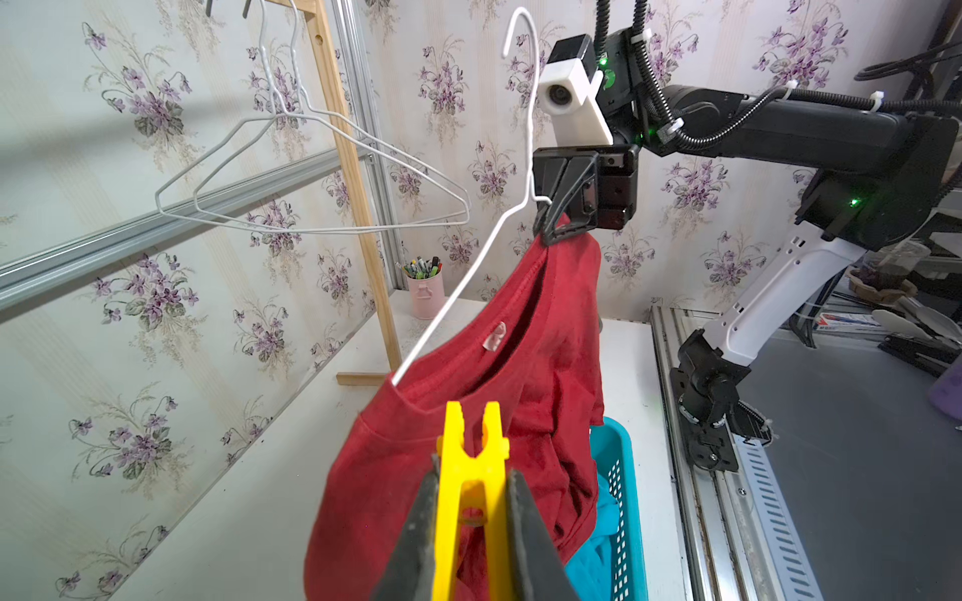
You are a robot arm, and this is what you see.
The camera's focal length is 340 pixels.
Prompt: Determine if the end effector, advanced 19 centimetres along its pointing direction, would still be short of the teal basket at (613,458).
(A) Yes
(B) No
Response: A

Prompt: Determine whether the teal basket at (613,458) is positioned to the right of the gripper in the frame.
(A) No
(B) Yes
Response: B

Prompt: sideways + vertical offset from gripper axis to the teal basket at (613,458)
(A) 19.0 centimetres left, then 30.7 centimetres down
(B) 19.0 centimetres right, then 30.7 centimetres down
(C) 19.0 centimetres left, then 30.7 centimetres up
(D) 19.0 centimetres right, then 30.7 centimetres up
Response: B

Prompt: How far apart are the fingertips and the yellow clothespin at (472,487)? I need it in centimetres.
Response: 1.4 centimetres.

